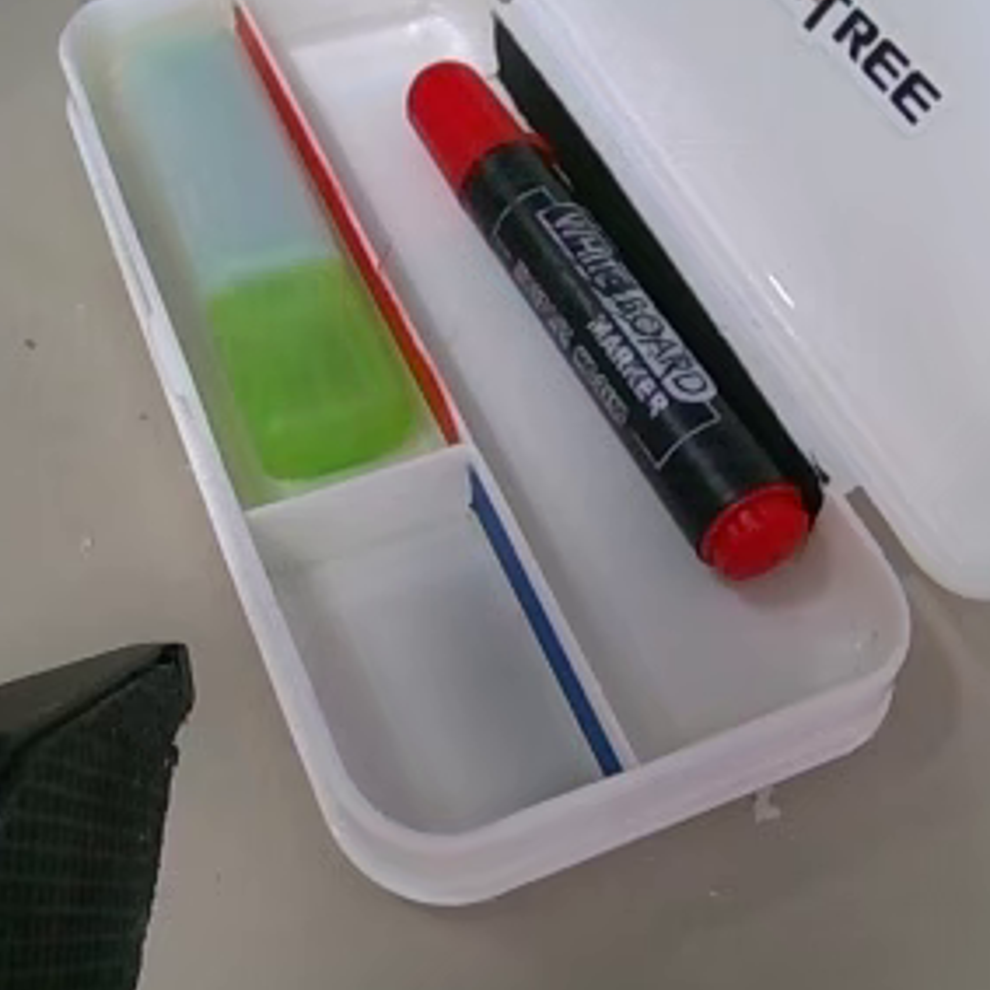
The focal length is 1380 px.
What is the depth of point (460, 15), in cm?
28.8
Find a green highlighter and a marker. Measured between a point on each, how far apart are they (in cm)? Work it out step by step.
Green highlighter: pixel (302, 348), depth ~ 22.1 cm
Marker: pixel (715, 474), depth ~ 20.2 cm
Gap across the image ~ 6.7 cm
Depth gap = 22.1 - 20.2 = 1.9 cm
Total distance = sqrt(gap across the image**2 + depth gap**2) = sqrt(6.7**2 + 1.9**2) = 7.0 cm
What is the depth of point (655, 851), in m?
0.189
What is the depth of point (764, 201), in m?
0.224
